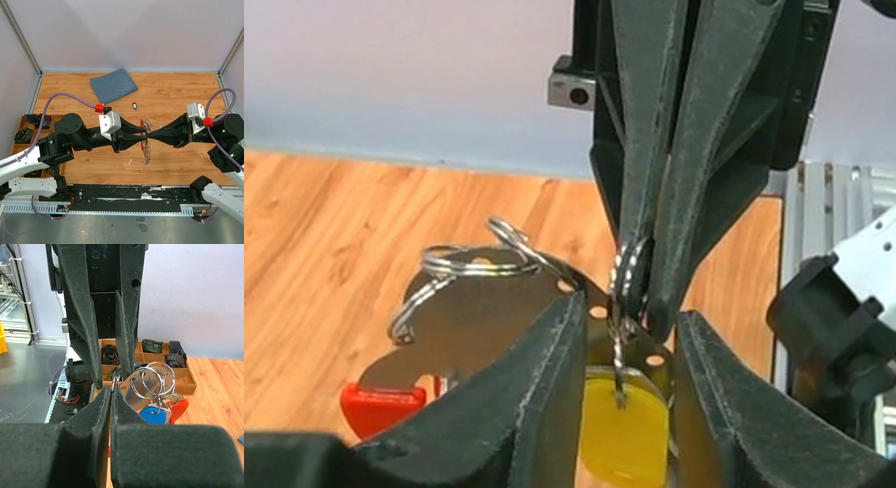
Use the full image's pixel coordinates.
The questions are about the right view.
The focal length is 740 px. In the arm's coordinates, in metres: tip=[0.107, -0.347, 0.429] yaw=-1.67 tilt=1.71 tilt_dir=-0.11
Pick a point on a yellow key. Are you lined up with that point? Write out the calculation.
Yellow key: pixel (624, 438)
Where the gripper would land, going straight down: (627, 364)
Gap right in the image ≈ -0.001 m
Gap up in the image ≈ -0.010 m
Image right, in the arm's axes = (cos(yaw), sin(yaw)) = (cos(-1.67), sin(-1.67)) = (-0.099, -0.995)
Image up, in the arm's axes = (-sin(yaw), cos(yaw)) = (0.995, -0.099)
Move = gap right * image right + gap up * image up = -0.001 * (-0.099, -0.995) + (-0.010) * (0.995, -0.099) = (-0.010, 0.002) m
Goal = tip + move = (0.107, -0.347) + (-0.010, 0.002) = (0.097, -0.345) m
Distance to move = sqrt((-0.010)^2 + 0.002^2) = 0.010 m
Lined up (within 0.02 m)? 0.010 < 0.02, so yes
